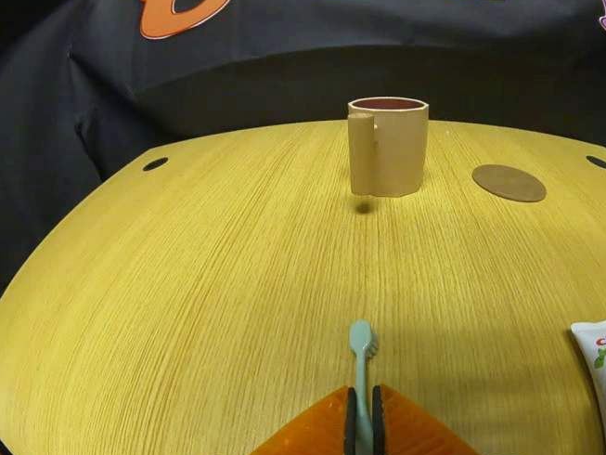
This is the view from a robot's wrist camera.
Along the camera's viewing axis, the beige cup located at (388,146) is 247 mm out.
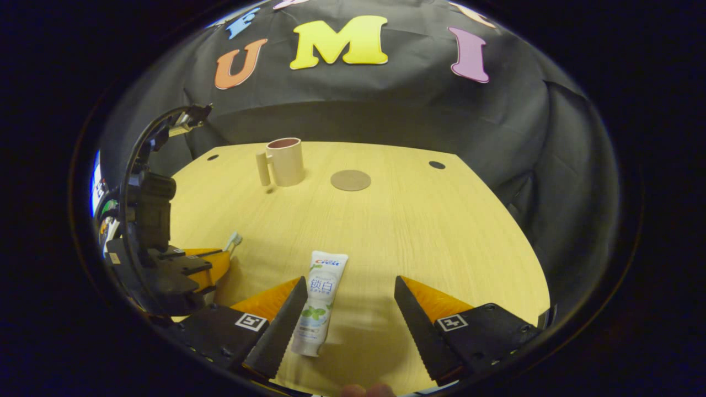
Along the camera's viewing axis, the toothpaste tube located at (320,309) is 152 mm out.
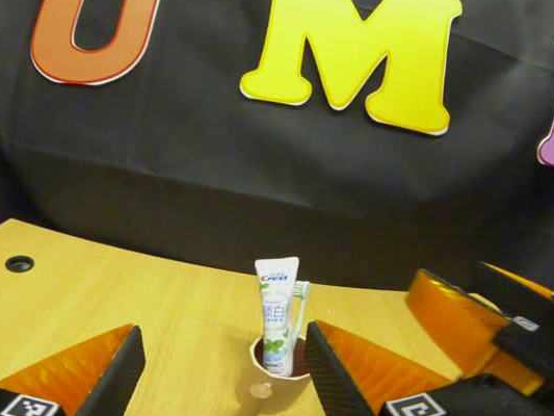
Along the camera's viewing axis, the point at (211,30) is 432 mm out.
